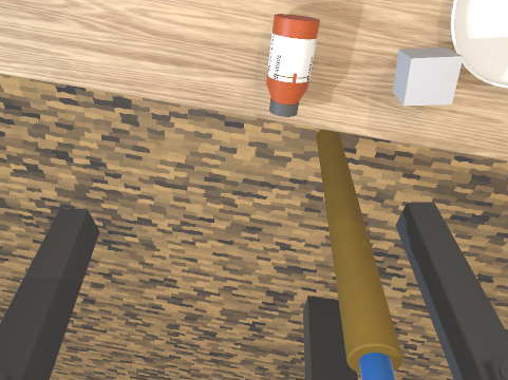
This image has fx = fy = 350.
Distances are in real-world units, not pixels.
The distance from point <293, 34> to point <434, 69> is 13.1 centimeters.
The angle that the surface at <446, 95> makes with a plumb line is 90°.
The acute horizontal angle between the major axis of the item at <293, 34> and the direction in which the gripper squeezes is 84°.
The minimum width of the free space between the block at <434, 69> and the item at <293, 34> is 8.4 centimeters.
